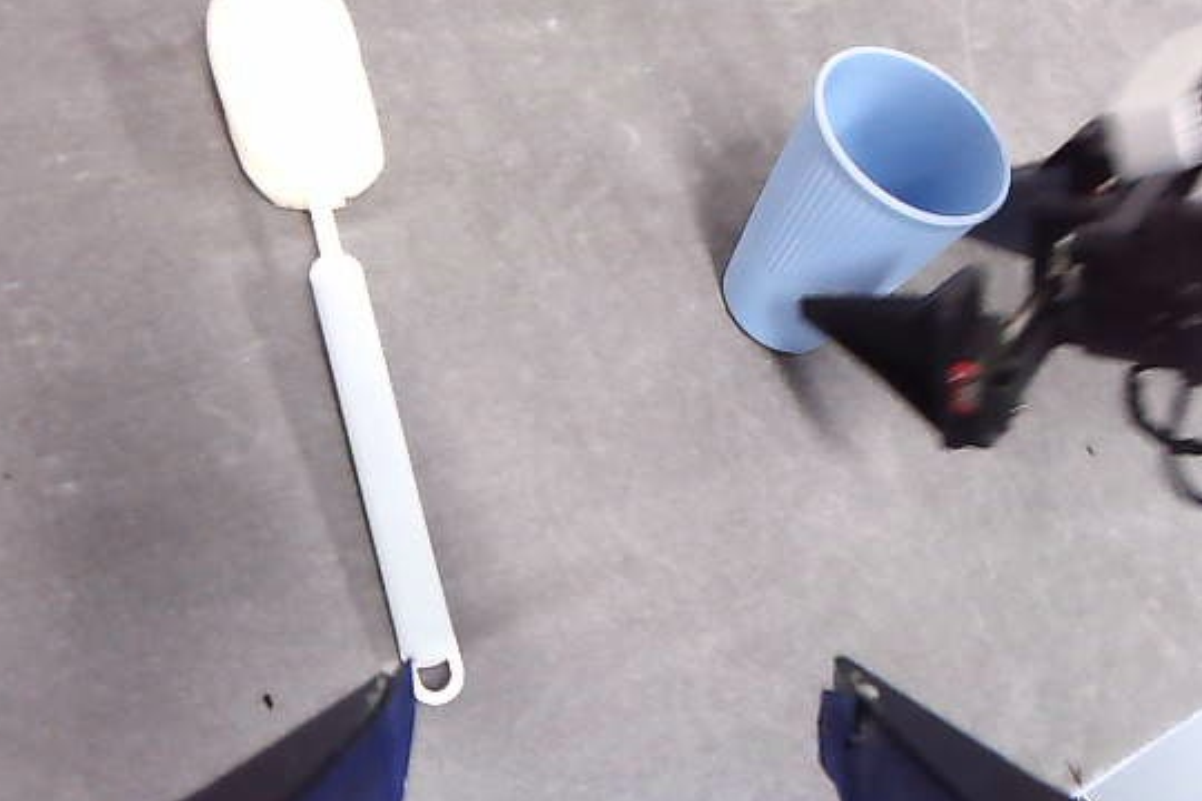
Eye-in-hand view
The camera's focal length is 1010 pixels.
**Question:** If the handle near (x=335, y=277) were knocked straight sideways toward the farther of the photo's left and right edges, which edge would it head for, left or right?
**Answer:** Right.

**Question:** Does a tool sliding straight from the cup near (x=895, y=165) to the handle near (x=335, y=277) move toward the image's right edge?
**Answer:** No.

